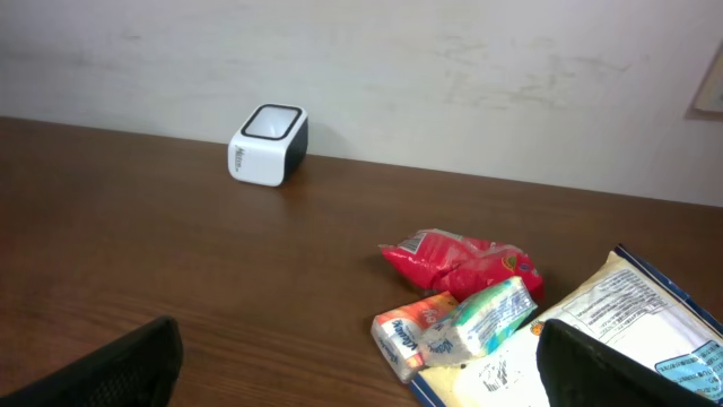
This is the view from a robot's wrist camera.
depth at the green packet: 22.3 centimetres
end effector lateral offset to the green packet: right by 6.5 centimetres
Wrist-cam up/down from the tool axis toward the green packet: down
